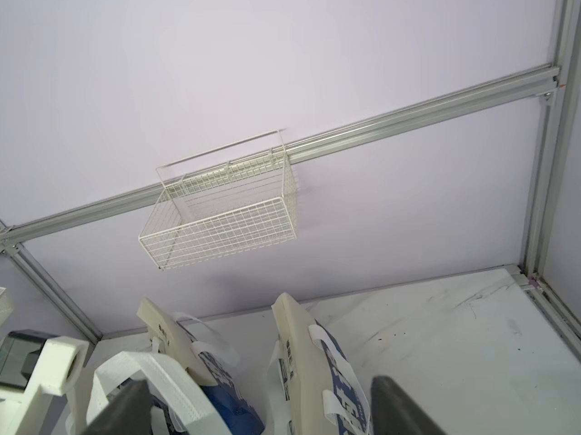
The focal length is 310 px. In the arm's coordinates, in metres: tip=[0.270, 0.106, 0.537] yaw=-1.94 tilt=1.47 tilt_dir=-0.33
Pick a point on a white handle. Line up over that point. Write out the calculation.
White handle: at (332, 401)
Where the gripper would land: below the image
Error right in the image ≈ -0.012 m
Error up in the image ≈ 0.148 m
Image right, in the arm's axes = (cos(yaw), sin(yaw)) = (cos(-1.94), sin(-1.94)) = (-0.361, -0.933)
Image up, in the arm's axes = (-sin(yaw), cos(yaw)) = (0.933, -0.361)
Move = error right · image right + error up · image up = -0.012 · (-0.361, -0.933) + 0.148 · (0.933, -0.361) = (0.142, -0.042) m
Target = tip + move = (0.270, 0.106) + (0.142, -0.042) = (0.412, 0.064) m
Length of the move = √(0.142² + (-0.042)²) = 0.148 m
Lined up already (within 0.02 m)? 0.148 ≥ 0.02, so no
